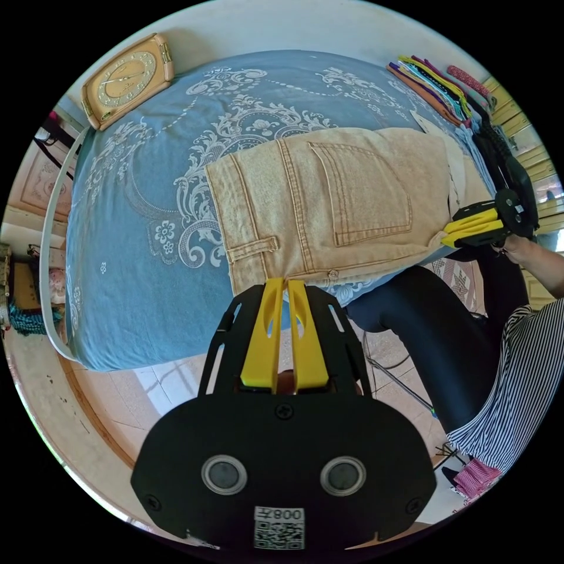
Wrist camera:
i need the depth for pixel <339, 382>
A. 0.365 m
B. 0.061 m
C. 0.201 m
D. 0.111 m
B
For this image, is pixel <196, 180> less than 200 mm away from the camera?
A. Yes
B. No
B
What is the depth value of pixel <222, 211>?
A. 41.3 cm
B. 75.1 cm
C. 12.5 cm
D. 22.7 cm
D
